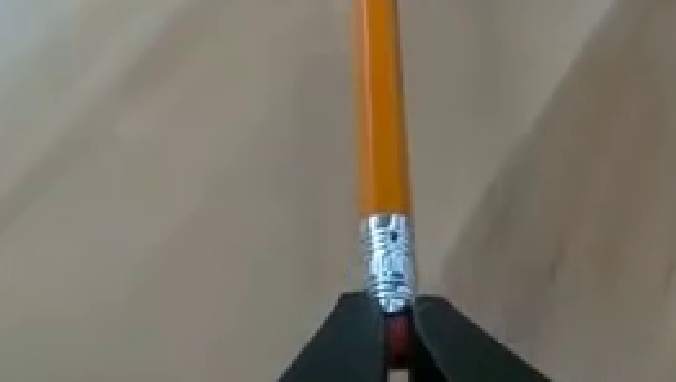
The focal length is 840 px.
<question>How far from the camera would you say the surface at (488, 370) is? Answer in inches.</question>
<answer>Approximately 3.2 inches</answer>
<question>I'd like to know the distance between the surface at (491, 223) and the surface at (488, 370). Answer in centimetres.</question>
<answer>Approximately 6.4 centimetres</answer>
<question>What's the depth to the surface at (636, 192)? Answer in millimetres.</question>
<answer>Approximately 148 millimetres</answer>
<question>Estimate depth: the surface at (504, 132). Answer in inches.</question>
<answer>Approximately 6.0 inches</answer>
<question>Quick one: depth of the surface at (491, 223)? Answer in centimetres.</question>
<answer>Approximately 14.3 centimetres</answer>
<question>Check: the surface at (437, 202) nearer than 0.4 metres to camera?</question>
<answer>Yes</answer>
